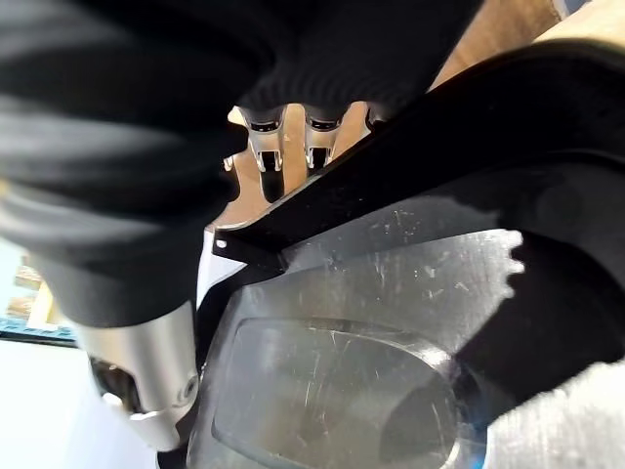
viewer distance to point x=600, y=340: 7.4 centimetres
camera range to point x=598, y=362: 7.5 centimetres
point x=378, y=103 camera range: 8.1 centimetres
